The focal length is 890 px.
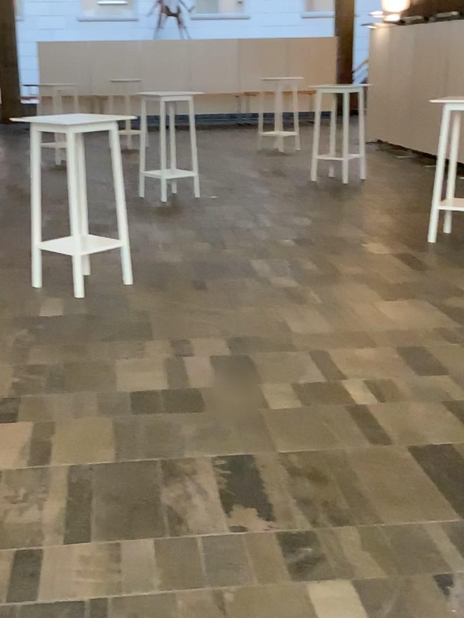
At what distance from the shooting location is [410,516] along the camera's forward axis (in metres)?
3.15

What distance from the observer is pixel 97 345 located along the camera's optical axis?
16.1 feet

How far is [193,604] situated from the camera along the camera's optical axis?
2.65 m

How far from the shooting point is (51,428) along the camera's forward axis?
3.88 metres

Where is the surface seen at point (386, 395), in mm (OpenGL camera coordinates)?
(724, -409, -4237)

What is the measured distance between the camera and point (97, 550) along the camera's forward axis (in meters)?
2.93

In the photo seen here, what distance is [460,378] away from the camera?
4444 mm

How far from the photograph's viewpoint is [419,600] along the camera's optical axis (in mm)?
2683

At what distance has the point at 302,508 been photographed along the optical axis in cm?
321

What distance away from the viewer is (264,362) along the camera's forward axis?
4673 millimetres
